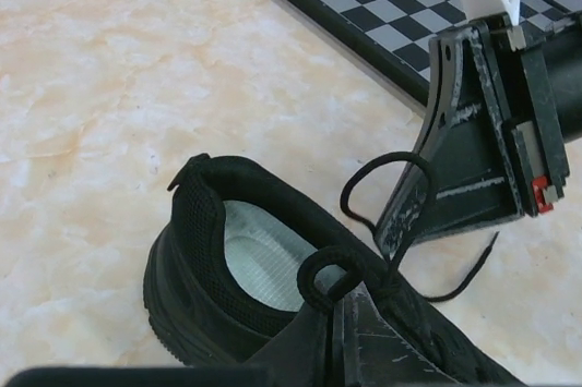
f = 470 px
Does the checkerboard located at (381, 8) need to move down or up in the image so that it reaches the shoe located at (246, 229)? Down.
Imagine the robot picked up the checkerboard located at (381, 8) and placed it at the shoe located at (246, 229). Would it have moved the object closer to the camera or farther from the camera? Closer.
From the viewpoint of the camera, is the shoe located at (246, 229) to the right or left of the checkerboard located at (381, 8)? Left.
